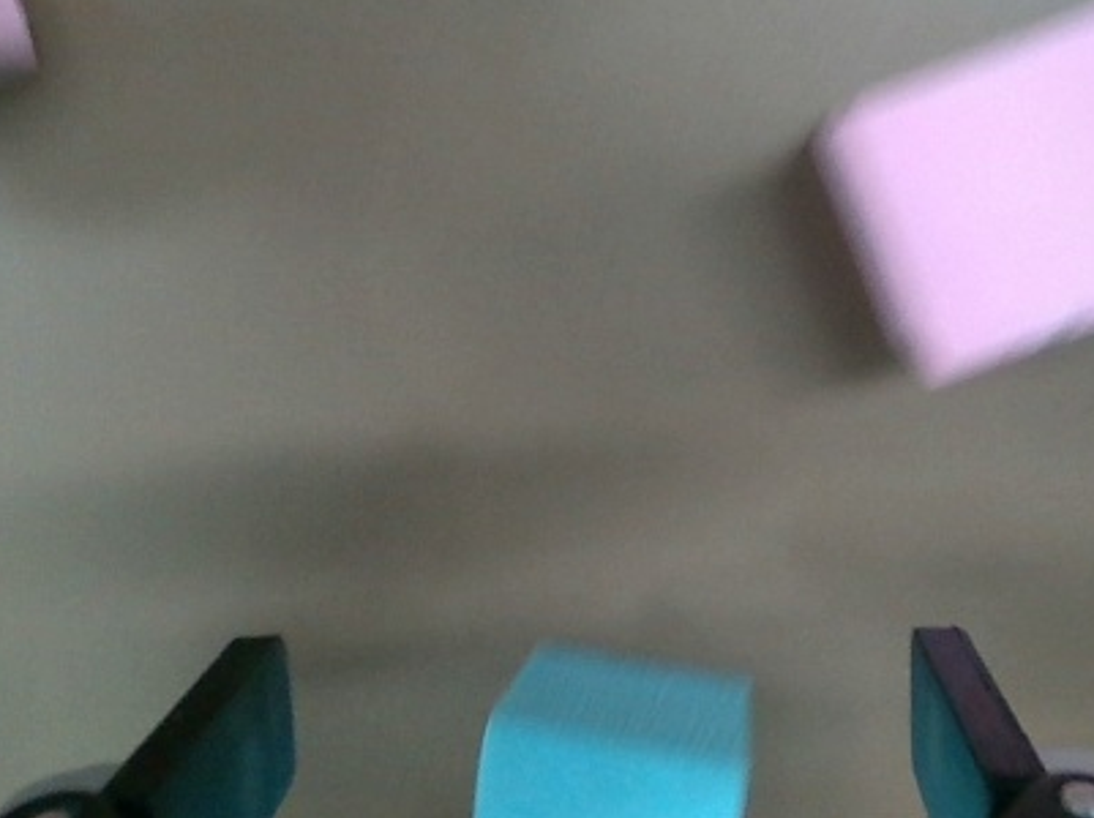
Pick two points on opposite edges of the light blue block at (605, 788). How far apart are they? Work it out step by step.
Real span ≈ 5.7 cm
Edges: (479, 776), (745, 803)
Span in the image = √((745 − 479)² + (803 − 776)²) = 267 px
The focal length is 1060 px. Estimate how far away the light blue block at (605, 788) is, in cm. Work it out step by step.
Depth = focal length × real span ÷ span in the image = 1060 × 5.7 ÷ 267 = 22.6 cm
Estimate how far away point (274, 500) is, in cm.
29.5
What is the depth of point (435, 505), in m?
0.291
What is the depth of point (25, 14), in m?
0.288
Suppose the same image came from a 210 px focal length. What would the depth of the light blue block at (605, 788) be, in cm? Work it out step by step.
Depth = focal length × real span ÷ span in the image = 210 × 5.7 ÷ 267 = 4.5 cm
